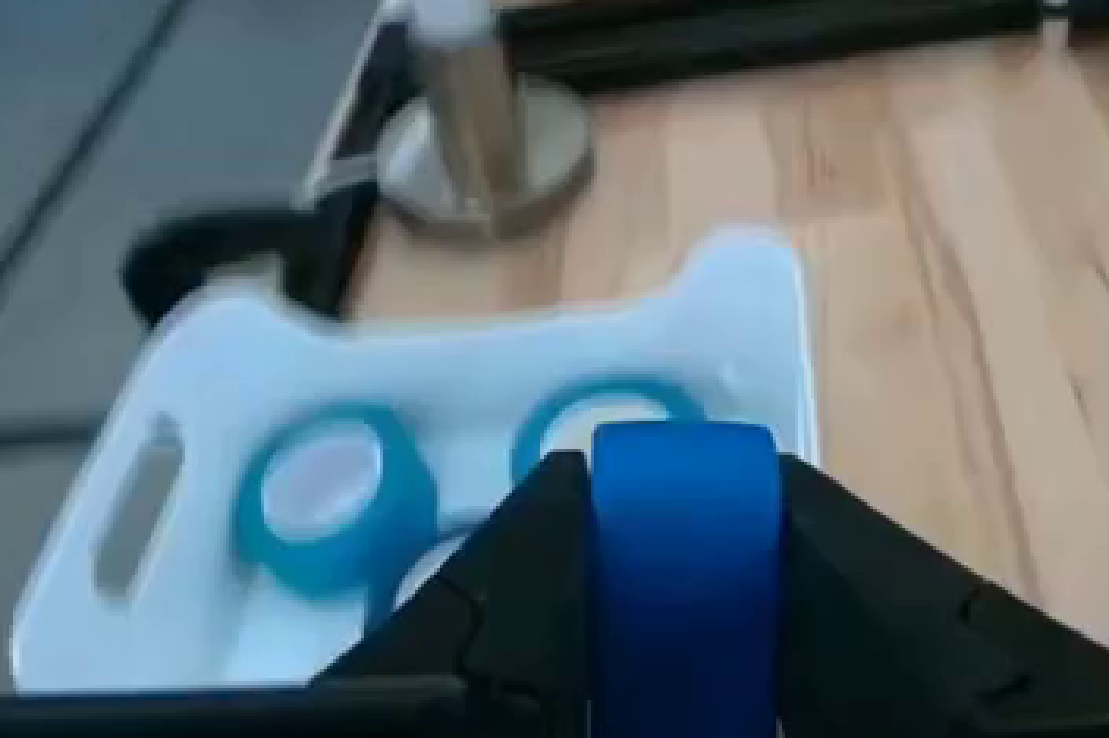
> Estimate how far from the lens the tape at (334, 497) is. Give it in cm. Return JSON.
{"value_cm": 32.1}
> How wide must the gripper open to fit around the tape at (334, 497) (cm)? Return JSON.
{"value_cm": 6.5}
